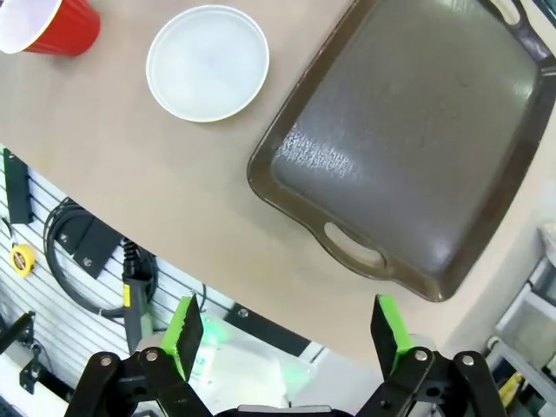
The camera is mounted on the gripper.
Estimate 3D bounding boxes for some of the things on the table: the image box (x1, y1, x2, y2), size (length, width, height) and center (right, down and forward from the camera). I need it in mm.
- white plastic lid: [146, 5, 269, 122]; [114, 108, 41]; [-67, -141, 280] mm

